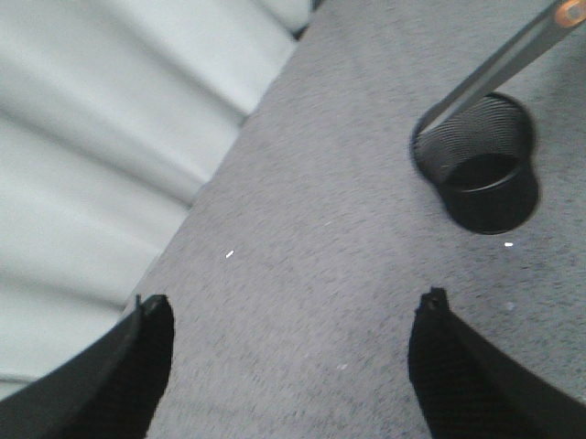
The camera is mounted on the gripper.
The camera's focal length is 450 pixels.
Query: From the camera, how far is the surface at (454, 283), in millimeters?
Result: 398 mm
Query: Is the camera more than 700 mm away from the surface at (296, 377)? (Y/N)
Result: N
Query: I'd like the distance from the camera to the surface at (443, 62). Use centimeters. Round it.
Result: 51 cm
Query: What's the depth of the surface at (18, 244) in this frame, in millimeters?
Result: 463 mm
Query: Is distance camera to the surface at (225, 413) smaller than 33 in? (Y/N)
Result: Y
